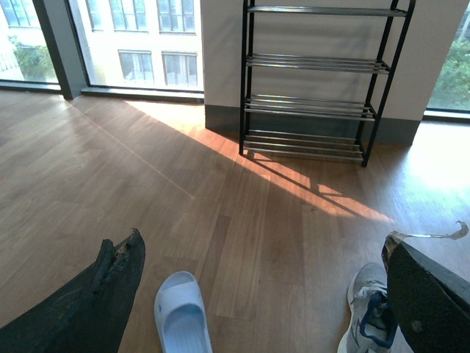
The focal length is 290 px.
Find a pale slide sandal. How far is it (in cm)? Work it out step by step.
Pixel: (180, 317)
Edge pixels: (155, 319), (204, 310)
Apparent span = √((204 - 155)² + (319 - 310)²) = 50 px
Actual span ≈ 9.7 cm
Distance from the camera = focal length × actual span / apparent span = 290 × 9.7 / 50 = 56.3 cm
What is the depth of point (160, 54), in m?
1.687
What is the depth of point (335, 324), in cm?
59.6
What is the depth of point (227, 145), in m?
1.216
